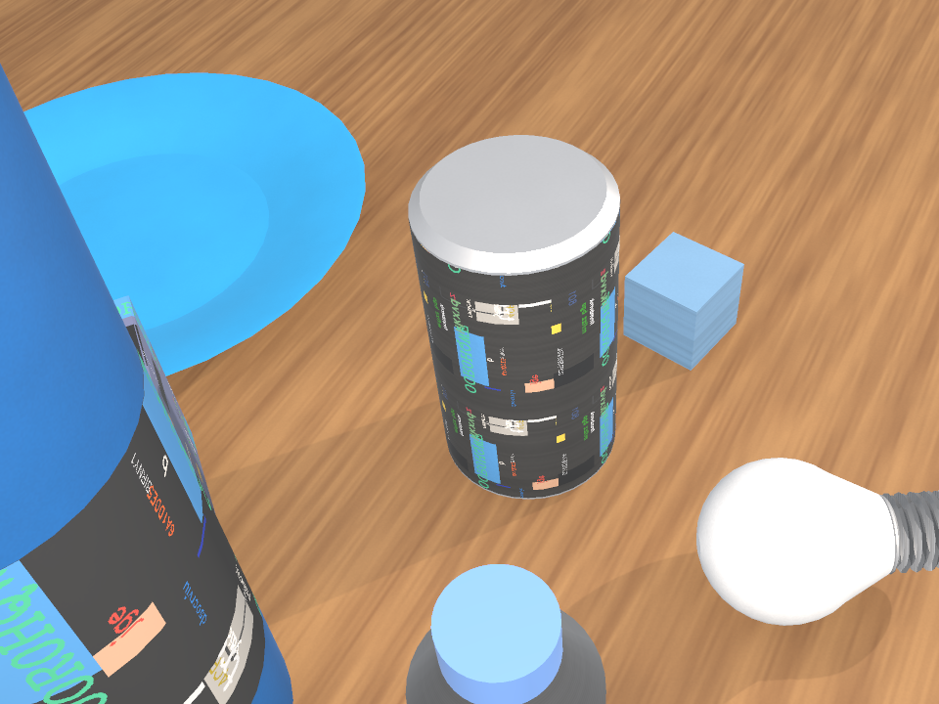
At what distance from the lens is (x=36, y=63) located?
642 mm

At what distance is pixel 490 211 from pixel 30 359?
16.0 centimetres

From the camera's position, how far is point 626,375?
0.425 metres

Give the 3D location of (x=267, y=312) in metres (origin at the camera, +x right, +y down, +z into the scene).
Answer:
(-0.086, -0.017, 0.442)

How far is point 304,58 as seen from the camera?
0.618 m

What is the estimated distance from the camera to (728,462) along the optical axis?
0.391 metres

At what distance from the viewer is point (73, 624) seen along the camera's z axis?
22.3 centimetres

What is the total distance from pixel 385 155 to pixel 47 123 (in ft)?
0.614

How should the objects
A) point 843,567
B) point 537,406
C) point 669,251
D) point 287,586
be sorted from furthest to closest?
point 669,251 > point 287,586 > point 537,406 > point 843,567

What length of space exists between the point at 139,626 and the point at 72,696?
0.070 ft

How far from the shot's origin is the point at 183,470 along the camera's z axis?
25.3 centimetres

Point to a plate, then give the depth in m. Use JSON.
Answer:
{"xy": [203, 199], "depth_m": 0.525}

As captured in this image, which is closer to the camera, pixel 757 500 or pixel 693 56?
pixel 757 500

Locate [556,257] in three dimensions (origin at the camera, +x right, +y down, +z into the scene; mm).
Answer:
(25, -27, 301)

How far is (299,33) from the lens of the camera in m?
0.638

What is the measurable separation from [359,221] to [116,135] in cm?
15.7

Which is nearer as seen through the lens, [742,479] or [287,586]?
[742,479]

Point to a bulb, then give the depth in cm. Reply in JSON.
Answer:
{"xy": [808, 539], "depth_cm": 31.0}

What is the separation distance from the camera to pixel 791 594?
1.026 ft
